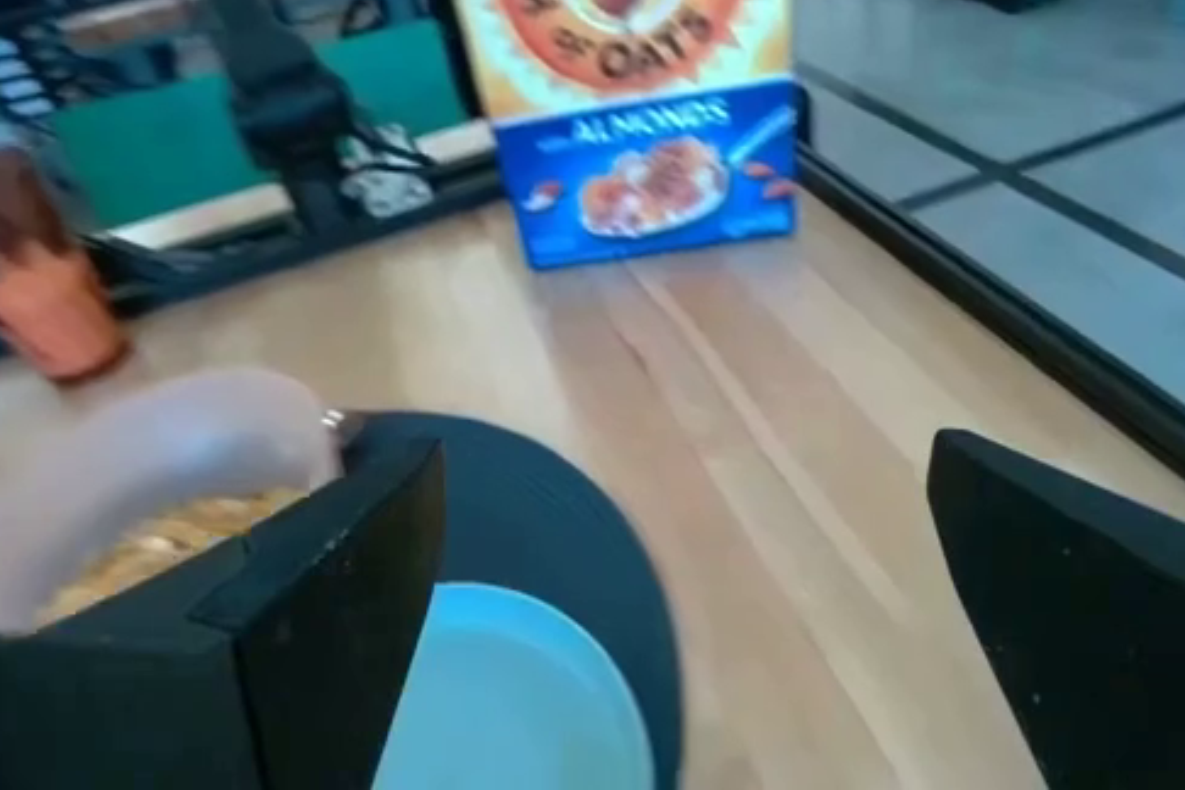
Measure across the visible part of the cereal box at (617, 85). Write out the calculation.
True size ≈ 19.8 cm
Edges: (482, 90), (789, 79)
Size in pixels = √((789 − 482)² + (90 − 79)²) = 307 px
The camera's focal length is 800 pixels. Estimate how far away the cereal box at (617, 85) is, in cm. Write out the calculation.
Distance from the camera = focal length × true size / size in pixels = 800 × 19.8 / 307 = 51.6 cm
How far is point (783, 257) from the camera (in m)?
0.560
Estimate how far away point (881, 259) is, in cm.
53.7
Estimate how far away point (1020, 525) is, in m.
0.083
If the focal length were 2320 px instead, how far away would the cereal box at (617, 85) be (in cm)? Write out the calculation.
Distance from the camera = focal length × true size / size in pixels = 2320 × 19.8 / 307 = 149.6 cm
